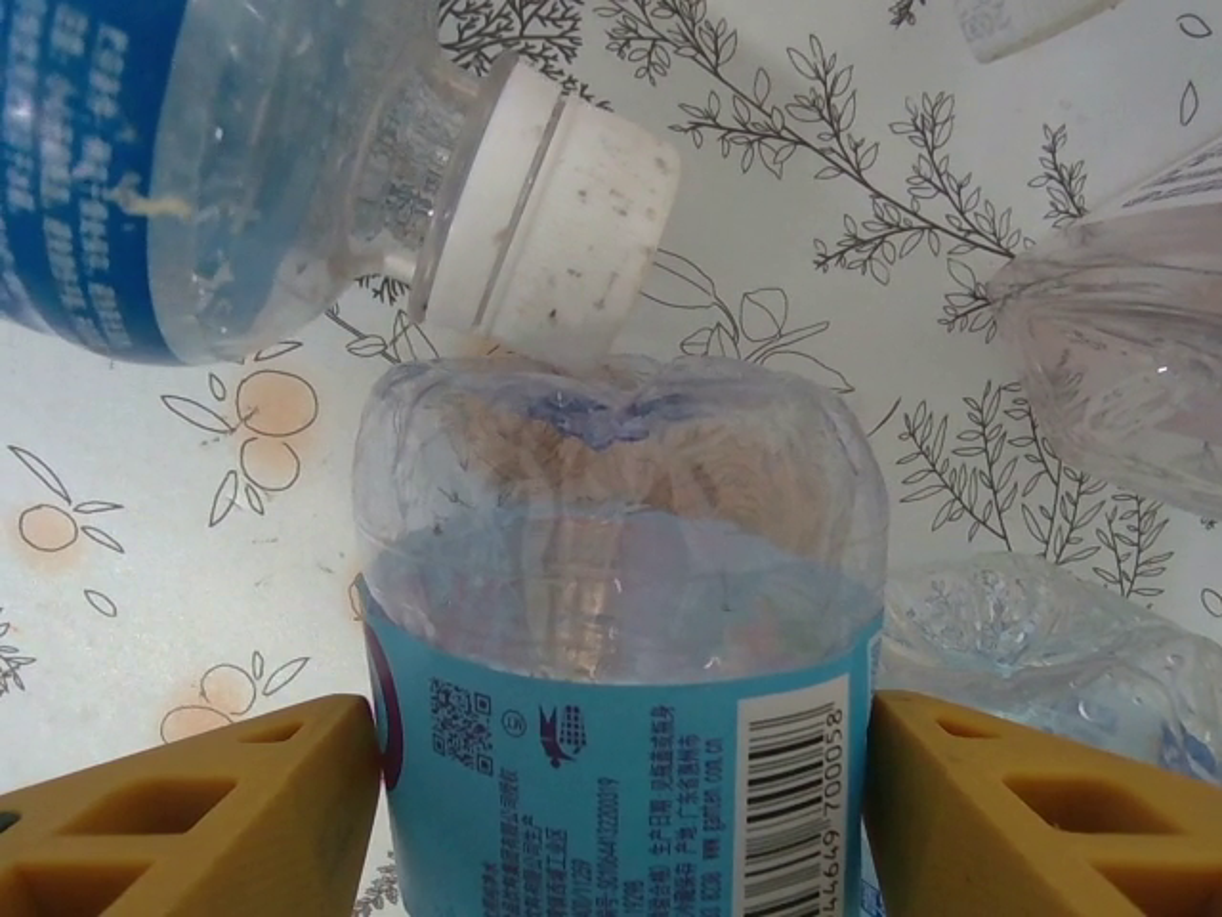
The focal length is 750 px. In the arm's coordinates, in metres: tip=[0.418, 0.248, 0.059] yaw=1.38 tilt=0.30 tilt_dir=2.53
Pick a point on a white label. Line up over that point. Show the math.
White label: pixel (791, 810)
Spot straight below the gripper: (617, 731)
Gap right in the picture ≈ 0.015 m
Gap up in the picture ≈ 0.003 m
Picture right, in the arm's axes = (cos(yaw), sin(yaw)) = (cos(1.38), sin(1.38)) = (0.190, 0.982)
Picture up, in the arm's axes = (-sin(yaw), cos(yaw)) = (-0.982, 0.190)
Move = gap right × picture right + gap up × picture up = 0.015 × (0.190, 0.982) + 0.003 × (-0.982, 0.190) = (0.000, 0.015) m
Target = tip + move = (0.418, 0.248) + (0.000, 0.015) = (0.418, 0.263) m
Distance to move = √(0.000² + 0.015²) = 0.015 m
Lined up to begin with (within 0.02 m)? 0.015 < 0.02, so yes
